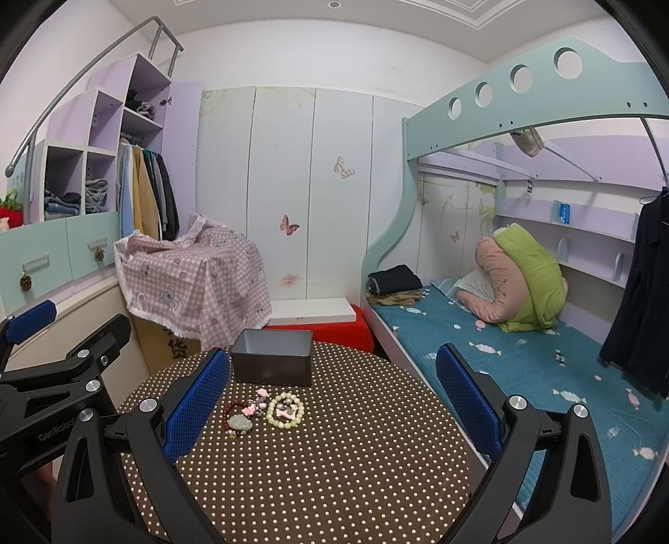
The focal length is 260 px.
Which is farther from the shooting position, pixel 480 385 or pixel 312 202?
pixel 312 202

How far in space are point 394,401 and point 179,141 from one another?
177.9 cm

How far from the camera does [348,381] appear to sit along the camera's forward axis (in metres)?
0.454

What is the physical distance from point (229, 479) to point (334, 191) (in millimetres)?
1625

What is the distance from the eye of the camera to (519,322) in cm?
114.6

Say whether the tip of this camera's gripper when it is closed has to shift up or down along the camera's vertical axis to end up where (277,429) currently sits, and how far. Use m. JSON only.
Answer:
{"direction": "down", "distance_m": 0.187}

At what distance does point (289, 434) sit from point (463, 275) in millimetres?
1976

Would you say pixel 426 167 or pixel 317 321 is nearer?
pixel 317 321

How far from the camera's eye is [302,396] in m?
0.410

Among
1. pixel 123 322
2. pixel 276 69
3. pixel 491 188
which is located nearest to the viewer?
pixel 123 322

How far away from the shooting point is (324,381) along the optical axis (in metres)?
0.452

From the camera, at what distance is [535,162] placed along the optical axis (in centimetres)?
129.9

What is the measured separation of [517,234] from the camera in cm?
126.3

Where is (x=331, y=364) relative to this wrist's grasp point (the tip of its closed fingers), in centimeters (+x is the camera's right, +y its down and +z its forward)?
(0.3, 13.8, 37.8)

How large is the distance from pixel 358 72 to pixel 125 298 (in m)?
1.983

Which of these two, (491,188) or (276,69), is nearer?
(276,69)

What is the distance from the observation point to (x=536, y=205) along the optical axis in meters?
1.361

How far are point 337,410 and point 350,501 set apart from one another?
0.557 feet

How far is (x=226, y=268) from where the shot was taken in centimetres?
106.1

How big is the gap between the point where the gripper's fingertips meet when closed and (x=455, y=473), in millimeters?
289

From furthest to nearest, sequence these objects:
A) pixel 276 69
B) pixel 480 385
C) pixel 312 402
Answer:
1. pixel 276 69
2. pixel 312 402
3. pixel 480 385

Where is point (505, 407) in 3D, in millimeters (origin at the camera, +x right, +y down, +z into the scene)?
(58, 42, 63)

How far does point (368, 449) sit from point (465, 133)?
4.033 ft

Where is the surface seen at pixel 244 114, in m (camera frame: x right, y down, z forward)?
(-0.559, -1.081, 1.393)

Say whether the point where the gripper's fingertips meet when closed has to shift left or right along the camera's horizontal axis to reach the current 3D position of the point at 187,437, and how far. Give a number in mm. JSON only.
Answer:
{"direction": "left", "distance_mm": 49}

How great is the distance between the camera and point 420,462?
0.264 metres

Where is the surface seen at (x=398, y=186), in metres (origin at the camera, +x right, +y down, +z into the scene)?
(0.477, -0.637, 1.669)
